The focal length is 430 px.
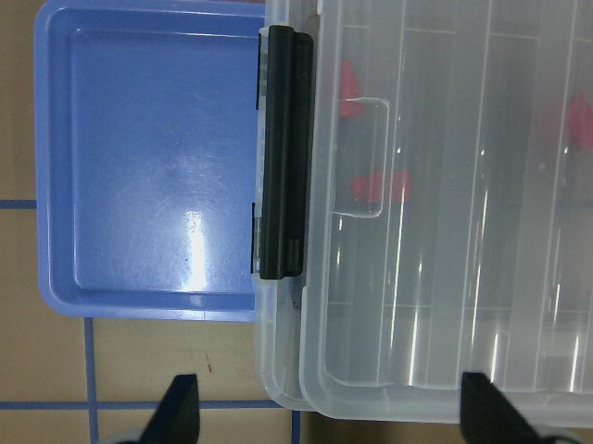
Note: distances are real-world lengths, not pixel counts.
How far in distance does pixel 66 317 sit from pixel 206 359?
0.163m

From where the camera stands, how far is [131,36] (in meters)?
0.452

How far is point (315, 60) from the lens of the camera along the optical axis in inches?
12.16

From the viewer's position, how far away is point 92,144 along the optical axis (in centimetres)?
46.1

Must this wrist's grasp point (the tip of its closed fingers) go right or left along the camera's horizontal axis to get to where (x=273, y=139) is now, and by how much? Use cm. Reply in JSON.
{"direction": "left", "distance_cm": 3.1}

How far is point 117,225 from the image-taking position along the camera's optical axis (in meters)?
0.471

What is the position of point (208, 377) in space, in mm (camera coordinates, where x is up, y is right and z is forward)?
(-180, -106, 493)

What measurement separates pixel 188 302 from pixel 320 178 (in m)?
0.245

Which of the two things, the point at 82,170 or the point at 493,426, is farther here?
the point at 82,170

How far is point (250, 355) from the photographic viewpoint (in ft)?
1.612

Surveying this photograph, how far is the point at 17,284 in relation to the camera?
0.474 m

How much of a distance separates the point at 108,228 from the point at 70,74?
0.168 metres

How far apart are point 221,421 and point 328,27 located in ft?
1.426

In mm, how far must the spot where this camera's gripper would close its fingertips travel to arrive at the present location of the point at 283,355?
176

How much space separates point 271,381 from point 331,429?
0.757 feet

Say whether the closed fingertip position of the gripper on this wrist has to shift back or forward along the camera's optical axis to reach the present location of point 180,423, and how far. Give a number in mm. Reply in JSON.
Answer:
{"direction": "back", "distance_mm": 38}

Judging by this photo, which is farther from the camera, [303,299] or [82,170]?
[82,170]

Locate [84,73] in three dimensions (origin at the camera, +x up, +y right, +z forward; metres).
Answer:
(0.158, -0.229, 0.454)

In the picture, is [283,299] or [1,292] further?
[1,292]

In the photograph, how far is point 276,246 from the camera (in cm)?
30.9

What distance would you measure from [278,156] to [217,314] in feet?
0.761

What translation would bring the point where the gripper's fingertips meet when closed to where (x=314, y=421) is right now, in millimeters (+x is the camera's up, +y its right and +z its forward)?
(-176, 5, 342)

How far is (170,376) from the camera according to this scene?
0.492m

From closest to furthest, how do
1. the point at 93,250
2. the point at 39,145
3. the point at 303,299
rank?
the point at 303,299, the point at 39,145, the point at 93,250

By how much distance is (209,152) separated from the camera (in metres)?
0.467

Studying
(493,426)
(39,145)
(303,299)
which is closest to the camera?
(493,426)

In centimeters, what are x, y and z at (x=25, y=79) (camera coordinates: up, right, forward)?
(15.2, -29.2, 45.3)
